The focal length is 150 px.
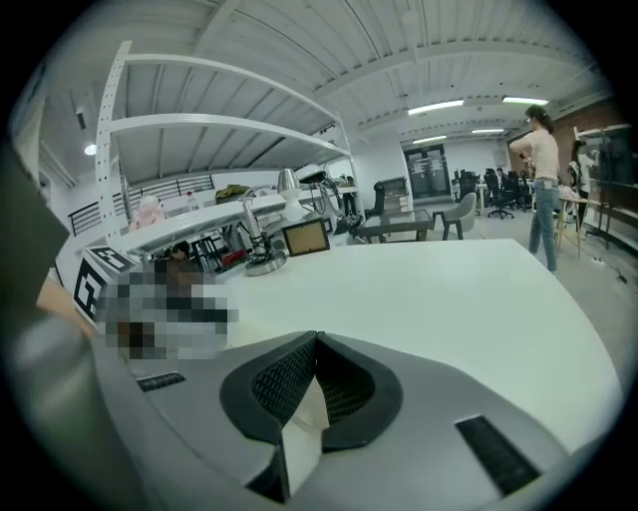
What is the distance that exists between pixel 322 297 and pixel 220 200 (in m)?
0.926

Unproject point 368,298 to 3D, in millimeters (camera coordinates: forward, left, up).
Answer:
(222, -76, -68)

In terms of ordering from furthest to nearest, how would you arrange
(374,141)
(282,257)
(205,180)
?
(205,180) → (374,141) → (282,257)

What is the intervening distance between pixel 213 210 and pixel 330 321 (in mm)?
558

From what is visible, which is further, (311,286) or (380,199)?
(380,199)

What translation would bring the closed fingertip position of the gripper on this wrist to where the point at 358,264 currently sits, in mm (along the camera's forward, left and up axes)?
(241, -99, 29)

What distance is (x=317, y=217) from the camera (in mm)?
1300

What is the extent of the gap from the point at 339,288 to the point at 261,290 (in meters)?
0.190

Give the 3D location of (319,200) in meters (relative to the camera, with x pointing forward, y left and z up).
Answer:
(1.037, 0.000, 0.392)

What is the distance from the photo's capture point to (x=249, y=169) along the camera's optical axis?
3.787 feet

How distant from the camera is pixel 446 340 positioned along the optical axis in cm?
11.5

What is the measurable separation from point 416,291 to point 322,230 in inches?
13.59

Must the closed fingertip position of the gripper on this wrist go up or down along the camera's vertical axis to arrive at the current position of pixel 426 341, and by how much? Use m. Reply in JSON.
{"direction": "down", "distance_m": 0.038}

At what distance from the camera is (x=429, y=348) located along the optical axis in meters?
0.117

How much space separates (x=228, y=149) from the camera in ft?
2.442

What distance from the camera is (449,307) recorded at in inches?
5.96

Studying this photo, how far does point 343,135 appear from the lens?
142.6 cm

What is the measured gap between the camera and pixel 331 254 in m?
0.465

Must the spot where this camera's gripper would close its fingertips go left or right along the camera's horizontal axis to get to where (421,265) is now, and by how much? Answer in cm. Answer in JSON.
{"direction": "right", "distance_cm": 20.6}

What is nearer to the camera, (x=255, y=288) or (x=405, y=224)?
(x=255, y=288)

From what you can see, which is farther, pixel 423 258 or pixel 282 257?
pixel 282 257

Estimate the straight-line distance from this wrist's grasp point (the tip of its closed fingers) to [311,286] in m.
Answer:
0.200

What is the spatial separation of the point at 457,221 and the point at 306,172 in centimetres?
117.3

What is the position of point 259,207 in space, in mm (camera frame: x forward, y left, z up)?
(652, 277, 222)

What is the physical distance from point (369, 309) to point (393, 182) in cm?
510.1

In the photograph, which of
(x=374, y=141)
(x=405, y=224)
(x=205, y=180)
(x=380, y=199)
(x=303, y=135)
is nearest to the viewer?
(x=303, y=135)

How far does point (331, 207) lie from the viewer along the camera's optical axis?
3.575ft
